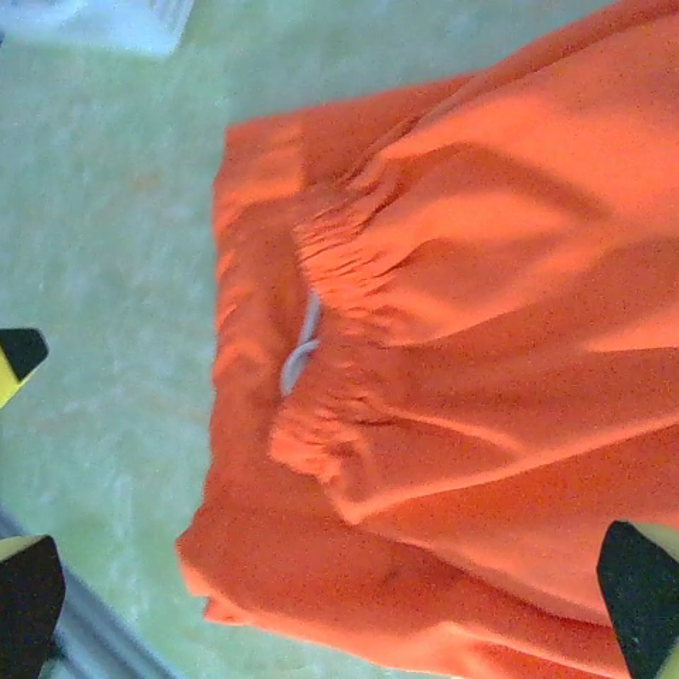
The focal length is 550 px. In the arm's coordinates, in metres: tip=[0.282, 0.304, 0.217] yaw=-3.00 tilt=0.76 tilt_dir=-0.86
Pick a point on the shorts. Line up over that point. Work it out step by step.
Shorts: pixel (529, 326)
Spot straight below the gripper: (503, 483)
Gap right in the image ≈ 0.017 m
Gap up in the image ≈ 0.066 m
Image right, in the arm's axes = (cos(yaw), sin(yaw)) = (cos(-3.00), sin(-3.00)) = (-0.990, -0.141)
Image up, in the arm's axes = (-sin(yaw), cos(yaw)) = (0.141, -0.990)
Move = gap right × image right + gap up × image up = 0.017 × (-0.990, -0.141) + 0.066 × (0.141, -0.990) = (-0.008, -0.068) m
New position = tip + move = (0.282, 0.304) + (-0.008, -0.068) = (0.274, 0.236) m
Length of the move = √((-0.008)² + (-0.068)²) = 0.068 m
Lined up already (within 0.02 m)? 0.068 ≥ 0.02, so no
